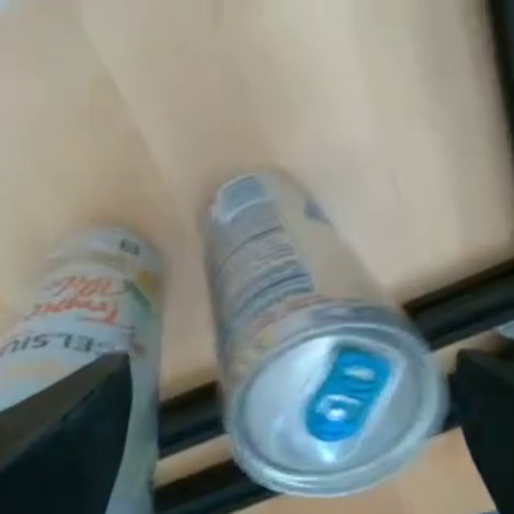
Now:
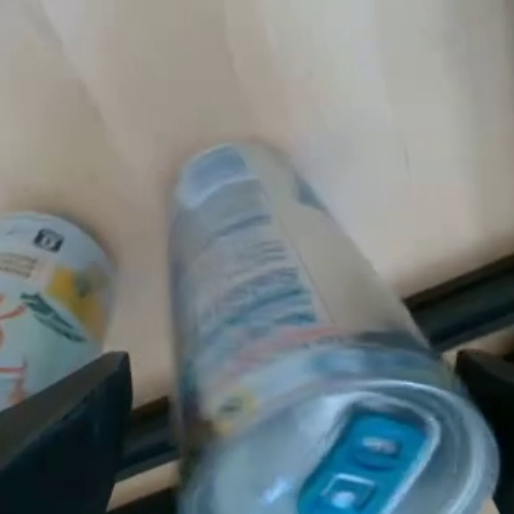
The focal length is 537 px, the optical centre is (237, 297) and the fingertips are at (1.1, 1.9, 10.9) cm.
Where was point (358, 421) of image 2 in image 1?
[343, 356]
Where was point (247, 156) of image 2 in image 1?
[266, 182]
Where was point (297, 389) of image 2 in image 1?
[302, 330]
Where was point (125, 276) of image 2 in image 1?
[174, 279]
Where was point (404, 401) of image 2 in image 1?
[376, 341]
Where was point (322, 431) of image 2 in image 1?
[319, 365]
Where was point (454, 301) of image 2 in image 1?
[443, 306]
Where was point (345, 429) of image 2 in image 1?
[335, 362]
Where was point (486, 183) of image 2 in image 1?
[466, 203]
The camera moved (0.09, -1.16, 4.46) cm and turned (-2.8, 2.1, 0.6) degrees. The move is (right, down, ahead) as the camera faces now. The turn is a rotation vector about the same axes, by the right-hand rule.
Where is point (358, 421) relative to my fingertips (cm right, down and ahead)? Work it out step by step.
In image 1: (343, 356)
Lens distortion: small
Corrected for the turn = (343, 356) rotated by (2.8, -2.1, -0.6) degrees = (323, 328)
Parallax in y = 328 - 421 = -93 px
Pixels from centre = 328 - 297 = 31 px
Depth = (focal length * move down - pixels from centre * move ahead) / parallax = (537 * (-1.16) - 31 * 4.46) / (-93) = (-622.92 - 138.26) / (-93) = -761.18 / (-93) = 8.2 cm
Right of the camera = (x - centre x) * depth / focal length = (358 - 237) * 8.2 / 537 = 1.8 cm
Down from the camera = (y - centre y) * depth / focal length = (421 - 297) * 8.2 / 537 = 1.9 cm
From the fingertips = (right, down, depth) - fingertips = (1.8, 1.9, 8.2) - (1.1, 1.9, 10.9) = (0.7, 0.0, -2.7) cm
Between the fingers? maybe
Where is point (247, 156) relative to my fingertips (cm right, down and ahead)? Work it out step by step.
In image 1: (266, 182)
Lens distortion: small
Corrected for the turn = (266, 182) rotated by (2.8, -2.1, -0.6) degrees = (245, 154)
Parallax in x = 245 - 247 = -2 px, too small to triangulate
Depth by eye ≈ 17.8 cm
Right of the camera = (x - centre x) * depth / focal length = (247 - 237) * 17.8 / 537 = 0.3 cm
Down from the camera = (y - centre y) * depth / focal length = (156 - 297) * 17.8 / 537 = -4.7 cm
From the fingertips = (right, down, depth) - fingertips = (0.3, -4.7, 17.8) - (1.1, 1.9, 10.9) = (-0.8, -6.6, 6.9) cm
Between the fingers? no
